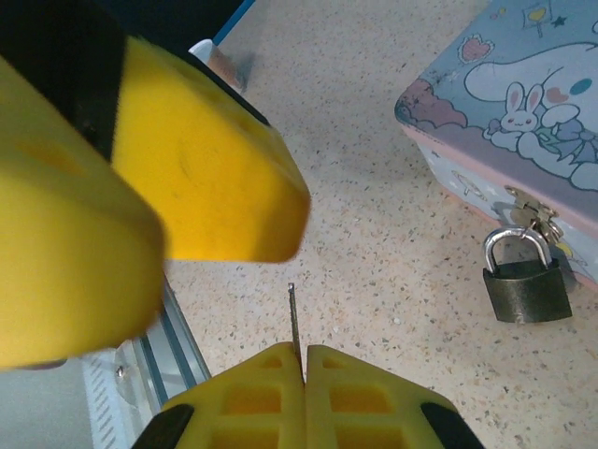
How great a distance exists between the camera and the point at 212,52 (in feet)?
1.412

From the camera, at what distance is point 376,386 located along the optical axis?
0.071 metres

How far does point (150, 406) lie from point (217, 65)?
36.9cm

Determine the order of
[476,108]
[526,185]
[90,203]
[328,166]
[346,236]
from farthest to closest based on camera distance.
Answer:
[328,166] → [346,236] → [476,108] → [526,185] → [90,203]

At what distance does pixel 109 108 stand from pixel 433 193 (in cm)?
20.4

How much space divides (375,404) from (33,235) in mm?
66

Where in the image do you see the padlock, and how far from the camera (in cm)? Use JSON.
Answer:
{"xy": [525, 280], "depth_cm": 16.2}

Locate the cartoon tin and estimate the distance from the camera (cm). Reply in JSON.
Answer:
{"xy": [505, 104], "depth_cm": 15.6}

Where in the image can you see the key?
(292, 316)

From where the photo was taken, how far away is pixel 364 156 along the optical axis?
0.293 metres

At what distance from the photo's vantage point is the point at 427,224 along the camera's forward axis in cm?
23.5

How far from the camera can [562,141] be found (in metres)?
0.135

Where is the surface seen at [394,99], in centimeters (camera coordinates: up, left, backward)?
(10.7, -7.9, -30.4)

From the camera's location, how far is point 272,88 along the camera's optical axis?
1.410 ft

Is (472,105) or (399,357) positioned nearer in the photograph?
(472,105)

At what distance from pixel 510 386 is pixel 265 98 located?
0.369 meters

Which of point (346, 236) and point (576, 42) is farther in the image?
point (346, 236)

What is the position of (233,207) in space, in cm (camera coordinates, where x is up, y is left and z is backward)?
(0.5, 1.5, -7.9)

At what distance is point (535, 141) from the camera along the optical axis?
141 mm

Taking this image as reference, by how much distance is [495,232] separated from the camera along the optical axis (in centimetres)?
16.4
